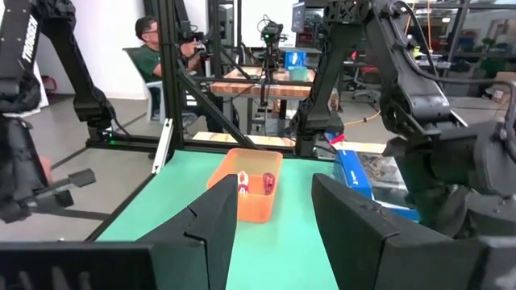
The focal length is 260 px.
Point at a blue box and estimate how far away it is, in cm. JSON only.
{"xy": [294, 56], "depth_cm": 201.6}
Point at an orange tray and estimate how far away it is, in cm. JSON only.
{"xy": [259, 162], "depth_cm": 62.5}
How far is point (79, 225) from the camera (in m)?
1.68
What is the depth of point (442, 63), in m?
3.42
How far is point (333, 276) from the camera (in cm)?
37.8
